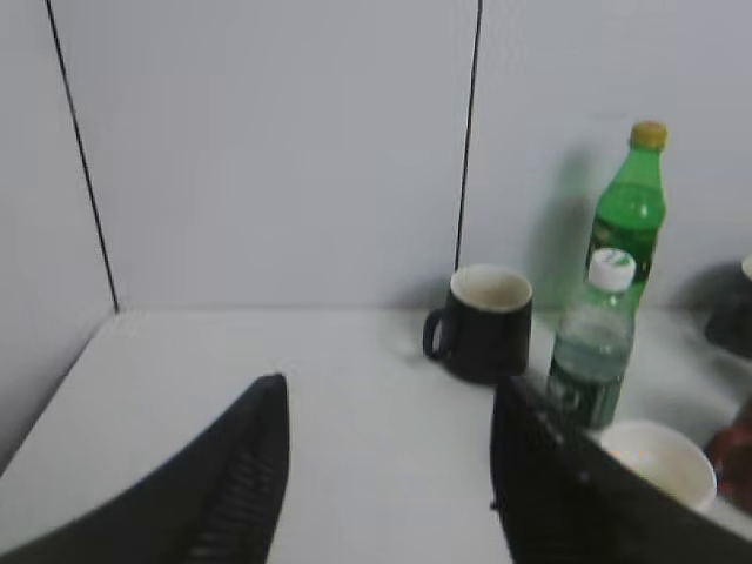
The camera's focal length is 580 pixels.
- gripper aperture needed for the cup located at column 482, row 323? [cm] Number only.
= 10.3
- Please compute the straight-line distance between the bottle located at column 596, row 329 and the cup located at column 482, row 323. [cm] Number only.
= 11.0
